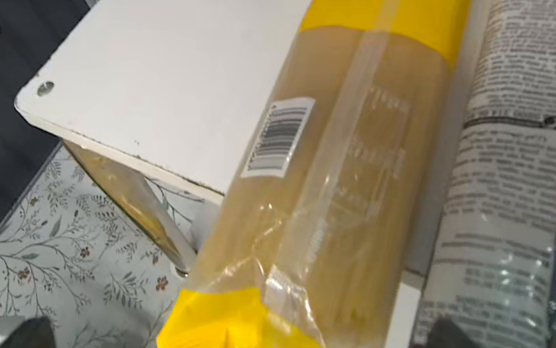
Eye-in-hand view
[INFO] pixel of the yellow bag: <353, 135>
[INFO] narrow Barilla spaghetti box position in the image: not visible
[INFO] camera range to the shelf @ <173, 35>: 29 centimeters
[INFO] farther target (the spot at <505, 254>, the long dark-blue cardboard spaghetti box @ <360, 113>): not in view
